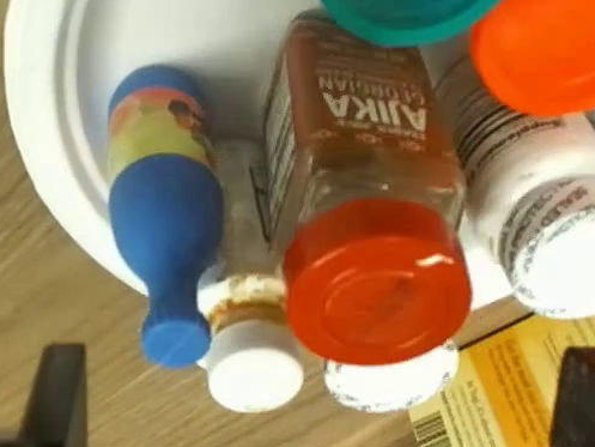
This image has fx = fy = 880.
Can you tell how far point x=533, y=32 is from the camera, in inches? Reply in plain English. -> As far as I can tell, point x=533, y=32 is 9.2 in from the camera.
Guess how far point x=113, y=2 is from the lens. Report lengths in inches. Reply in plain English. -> Point x=113, y=2 lies at roughly 10.3 in from the camera.
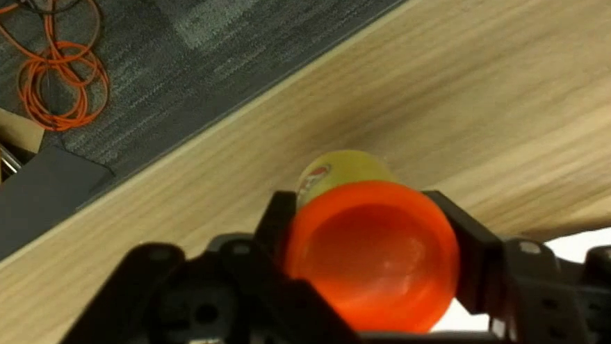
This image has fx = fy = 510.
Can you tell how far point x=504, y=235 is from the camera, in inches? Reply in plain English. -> As far as I can tell, point x=504, y=235 is 9.6 in from the camera.
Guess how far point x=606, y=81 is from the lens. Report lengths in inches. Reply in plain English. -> Point x=606, y=81 lies at roughly 8.5 in from the camera.
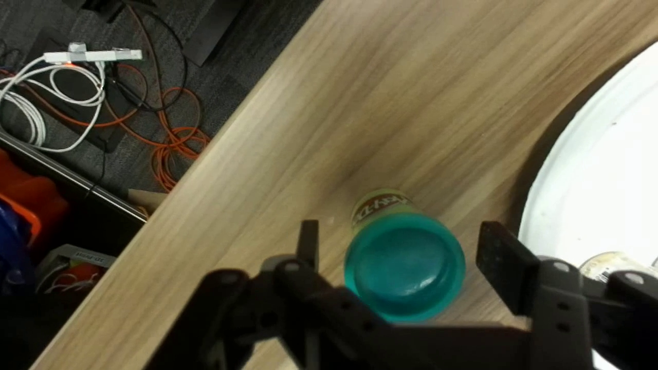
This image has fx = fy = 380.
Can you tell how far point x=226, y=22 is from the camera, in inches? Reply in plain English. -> As far as I can tell, point x=226, y=22 is 43.8 in from the camera.
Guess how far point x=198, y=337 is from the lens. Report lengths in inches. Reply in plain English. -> Point x=198, y=337 lies at roughly 3.5 in from the camera.
